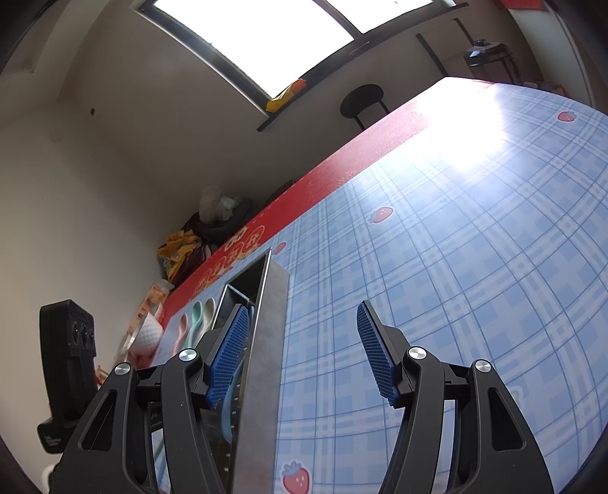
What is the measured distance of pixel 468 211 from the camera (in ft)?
0.495

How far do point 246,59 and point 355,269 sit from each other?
140.2 cm

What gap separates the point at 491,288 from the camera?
10.5cm

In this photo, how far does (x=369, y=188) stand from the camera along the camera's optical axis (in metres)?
0.291

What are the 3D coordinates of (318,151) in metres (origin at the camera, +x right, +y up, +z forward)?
(0.099, 0.540, 1.175)

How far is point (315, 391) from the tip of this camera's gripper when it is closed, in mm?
69

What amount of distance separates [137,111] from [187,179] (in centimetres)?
61.7

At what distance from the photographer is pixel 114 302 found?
2.675 feet

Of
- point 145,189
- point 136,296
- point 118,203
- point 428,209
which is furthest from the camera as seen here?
point 145,189

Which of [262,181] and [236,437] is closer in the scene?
[236,437]

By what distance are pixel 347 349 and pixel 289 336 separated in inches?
2.86

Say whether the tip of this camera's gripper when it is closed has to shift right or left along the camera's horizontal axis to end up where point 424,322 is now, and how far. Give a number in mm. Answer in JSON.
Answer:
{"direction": "right", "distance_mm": 77}

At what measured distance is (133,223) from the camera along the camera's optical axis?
1.094 m

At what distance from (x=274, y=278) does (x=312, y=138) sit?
108.4 cm

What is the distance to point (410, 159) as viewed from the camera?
0.262 m

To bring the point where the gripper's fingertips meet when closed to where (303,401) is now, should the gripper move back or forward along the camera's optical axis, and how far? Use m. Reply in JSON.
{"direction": "forward", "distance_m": 0.022}

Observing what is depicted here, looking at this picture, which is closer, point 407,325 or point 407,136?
point 407,325

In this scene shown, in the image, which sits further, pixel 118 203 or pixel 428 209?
pixel 118 203

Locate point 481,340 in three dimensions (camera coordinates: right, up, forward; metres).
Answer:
(0.099, -0.048, 0.093)

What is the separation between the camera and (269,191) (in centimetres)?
133.3

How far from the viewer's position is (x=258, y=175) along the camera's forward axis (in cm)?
127.9

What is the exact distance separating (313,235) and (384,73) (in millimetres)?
1127

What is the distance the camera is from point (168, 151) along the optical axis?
3.947 ft

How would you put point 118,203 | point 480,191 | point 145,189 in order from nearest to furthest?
1. point 480,191
2. point 118,203
3. point 145,189

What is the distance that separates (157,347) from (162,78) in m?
1.415

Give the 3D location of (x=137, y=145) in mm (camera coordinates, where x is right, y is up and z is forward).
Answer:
(-1082, 709, 1166)

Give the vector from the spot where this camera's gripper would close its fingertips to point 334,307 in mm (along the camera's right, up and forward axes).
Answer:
(29, -12, 70)
